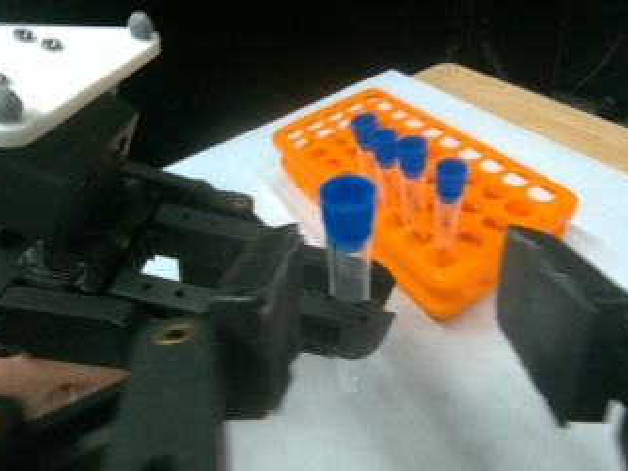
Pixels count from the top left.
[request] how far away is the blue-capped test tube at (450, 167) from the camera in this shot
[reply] 211 mm
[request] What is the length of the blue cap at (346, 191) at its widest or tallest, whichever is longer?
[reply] 22 mm
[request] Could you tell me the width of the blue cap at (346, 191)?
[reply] 13 mm
